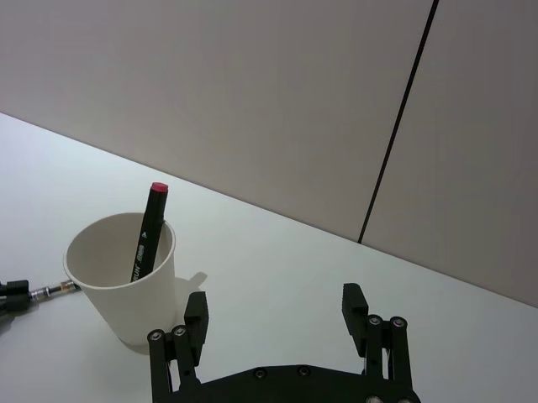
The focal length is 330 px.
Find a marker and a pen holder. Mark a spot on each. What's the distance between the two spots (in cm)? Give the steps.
Marker: pixel (154, 216), depth ~ 27.4 cm
Pen holder: pixel (139, 306), depth ~ 28.0 cm
Offset across the image ~ 7.9 cm
Depth offset = 28.0 - 27.4 = 0.6 cm
Total distance = sqrt(offset across the image**2 + depth offset**2) = sqrt(7.9**2 + 0.6**2) = 7.9 cm
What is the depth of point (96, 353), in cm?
32.7
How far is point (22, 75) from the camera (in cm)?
60.8
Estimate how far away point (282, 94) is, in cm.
37.7
